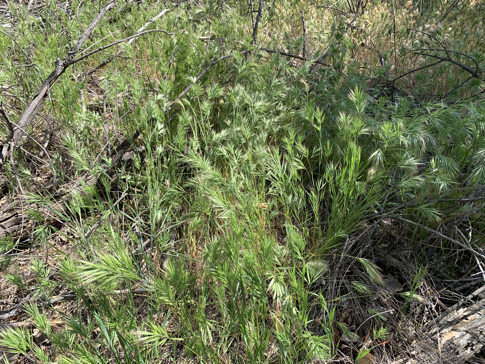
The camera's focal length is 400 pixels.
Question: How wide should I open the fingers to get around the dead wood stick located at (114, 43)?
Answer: 0.01 metres

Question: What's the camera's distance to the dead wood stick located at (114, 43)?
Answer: 1.48 metres

